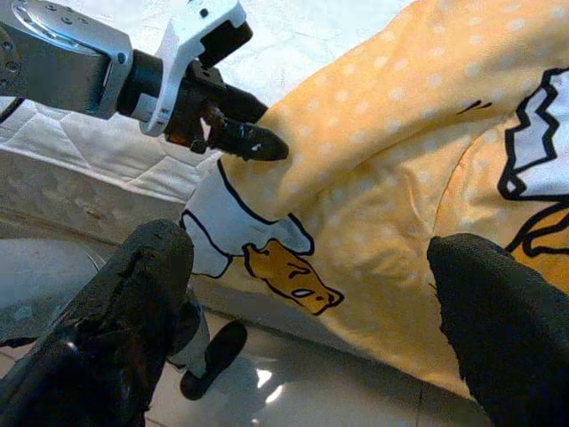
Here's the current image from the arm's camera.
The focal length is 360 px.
Input: Checking: how far is the surface at (21, 169) from my camera right now? I need it in cm. A rough figure will do.
Output: 53 cm
Input: Hey, which is nearer the camera, the surface at (561, 298) or the surface at (510, 40)?
Output: The surface at (561, 298)
Input: What's the camera depth reading for the surface at (372, 201)? I need it in cm. A rough figure will do.
Output: 32 cm
Input: I need to know which of the surface at (506, 33) and the surface at (160, 222) is farther from the camera.
Output: The surface at (506, 33)
Input: Estimate the camera's range to the surface at (435, 190). I need it in cm. A rough figure will do.
Output: 29 cm
